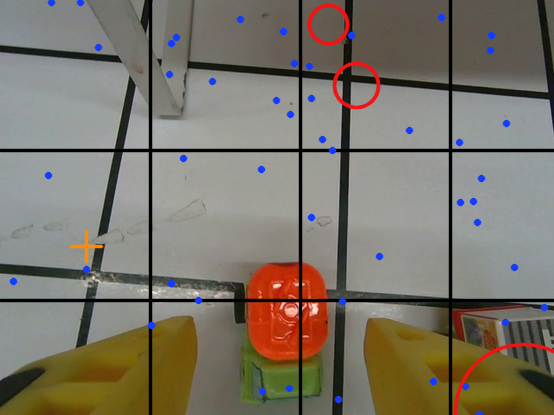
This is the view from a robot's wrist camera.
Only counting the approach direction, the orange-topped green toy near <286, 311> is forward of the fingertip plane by 0.9 cm.
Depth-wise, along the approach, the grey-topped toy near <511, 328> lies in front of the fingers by 0.7 cm.
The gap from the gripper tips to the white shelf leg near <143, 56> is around 9.8 cm.
